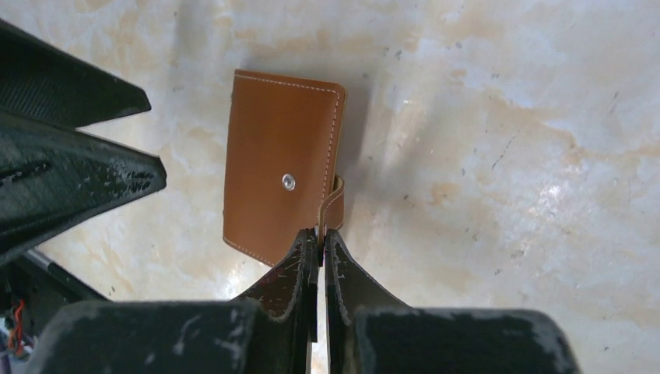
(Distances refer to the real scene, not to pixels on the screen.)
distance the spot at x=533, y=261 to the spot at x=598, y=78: 8.8 cm
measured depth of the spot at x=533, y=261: 16.7 cm
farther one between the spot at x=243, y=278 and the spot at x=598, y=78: the spot at x=243, y=278
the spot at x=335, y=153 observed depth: 15.7 cm
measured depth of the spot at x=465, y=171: 16.9 cm
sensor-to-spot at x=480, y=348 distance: 3.1 cm
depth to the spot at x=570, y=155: 15.2 cm
